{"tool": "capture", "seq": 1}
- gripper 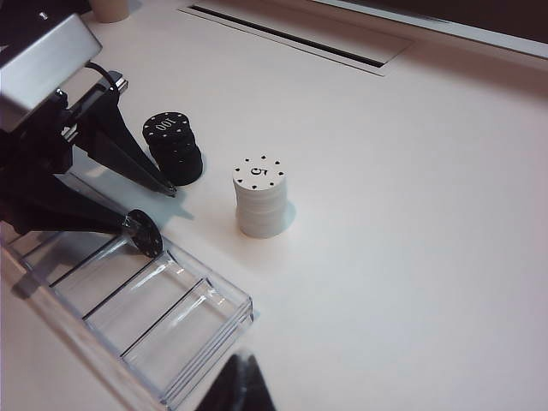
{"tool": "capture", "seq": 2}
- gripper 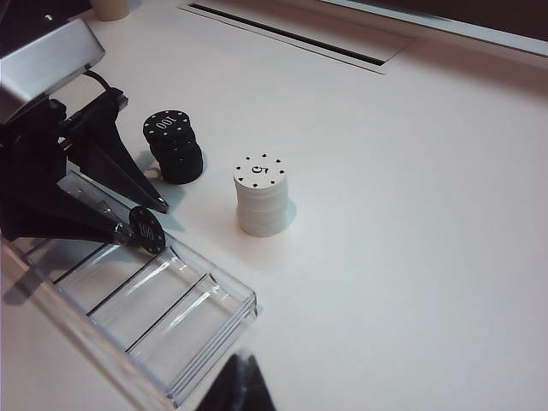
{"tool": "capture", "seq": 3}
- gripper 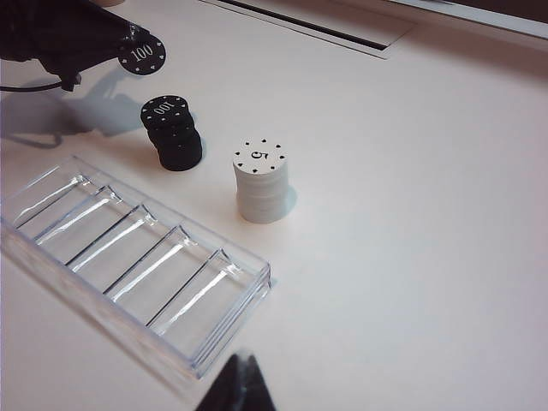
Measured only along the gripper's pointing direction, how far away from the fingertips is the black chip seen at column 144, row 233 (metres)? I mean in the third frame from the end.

Looking down the gripper's axis, the fingertips are behind the black chip seen at column 144, row 233 by 0.165 m.

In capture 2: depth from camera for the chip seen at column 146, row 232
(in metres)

Relative to the camera, the chip seen at column 146, row 232 sits at a depth of 0.281 m.

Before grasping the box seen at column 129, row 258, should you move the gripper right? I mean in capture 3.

No.

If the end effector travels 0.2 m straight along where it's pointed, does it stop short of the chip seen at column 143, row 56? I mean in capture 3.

Yes.

